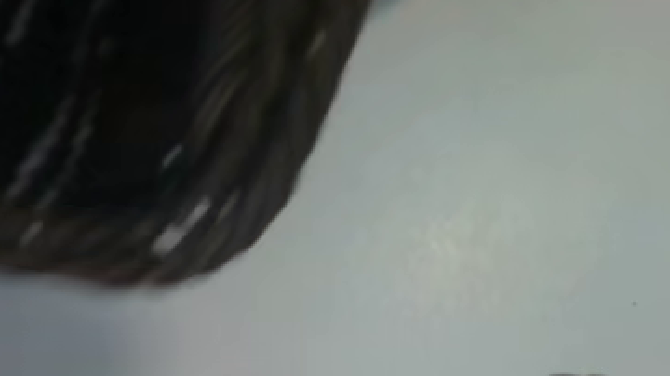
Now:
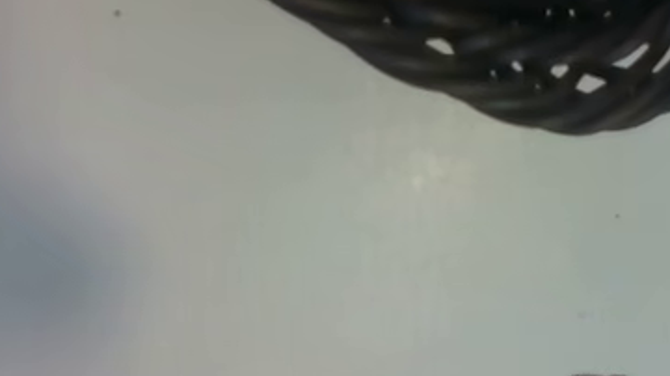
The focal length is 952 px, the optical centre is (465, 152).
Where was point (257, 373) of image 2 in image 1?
out of view
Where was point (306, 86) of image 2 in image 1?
[331, 177]
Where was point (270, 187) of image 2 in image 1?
[295, 274]
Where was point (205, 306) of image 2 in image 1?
out of view
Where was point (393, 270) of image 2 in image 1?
[414, 356]
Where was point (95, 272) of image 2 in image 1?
[124, 358]
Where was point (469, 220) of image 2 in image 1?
[489, 307]
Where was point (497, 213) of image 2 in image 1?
[517, 300]
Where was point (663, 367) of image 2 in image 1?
out of view
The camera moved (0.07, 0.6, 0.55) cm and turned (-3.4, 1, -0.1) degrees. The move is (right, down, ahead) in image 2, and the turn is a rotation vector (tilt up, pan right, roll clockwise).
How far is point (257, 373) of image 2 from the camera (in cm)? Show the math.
Same point in image 1: out of view, so can't triangulate
Estimated depth ≈ 19.0 cm
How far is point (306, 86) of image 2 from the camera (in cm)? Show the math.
Same point in image 1: (331, 177)
Lens distortion: small
Without the rotation = (331, 177) rotated by (3.4, -1, 0.1) degrees = (314, 120)
Shift in y = 120 - 86 = 34 px
Pixels from centre = 120 - 152 = -32 px
Depth = (focal length * move down - pixels from centre * move ahead) / shift = (952 * 0.6 - (-32) * 0.55) / 34 = (571.2 - (-17.6)) / 34 = 588.8 / 34 = 17.3 cm
